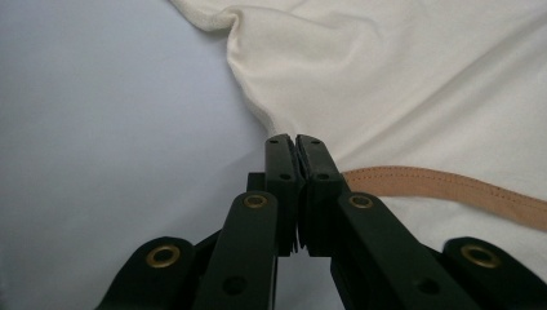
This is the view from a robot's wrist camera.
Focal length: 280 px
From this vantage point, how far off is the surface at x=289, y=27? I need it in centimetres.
15.0 centimetres

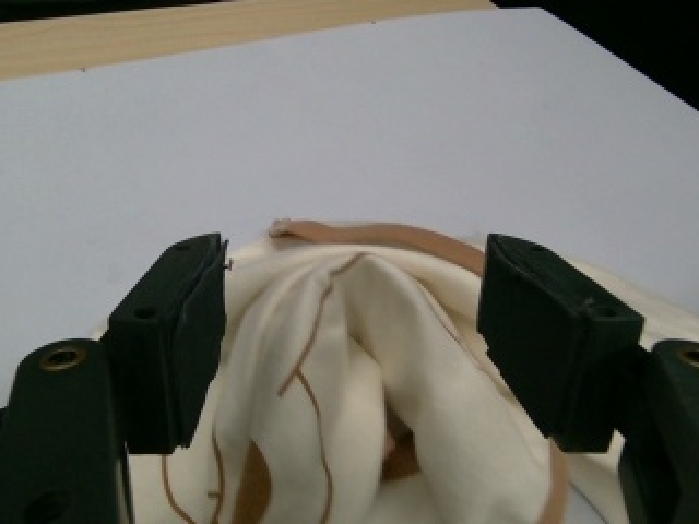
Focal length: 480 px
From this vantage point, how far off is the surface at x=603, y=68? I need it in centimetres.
38.5 centimetres

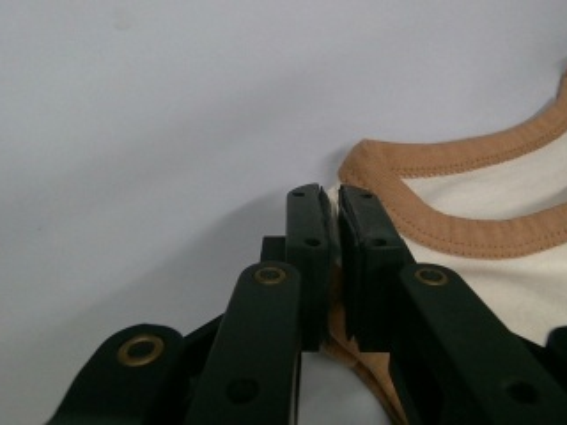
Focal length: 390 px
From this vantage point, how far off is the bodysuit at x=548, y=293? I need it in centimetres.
10.8 centimetres

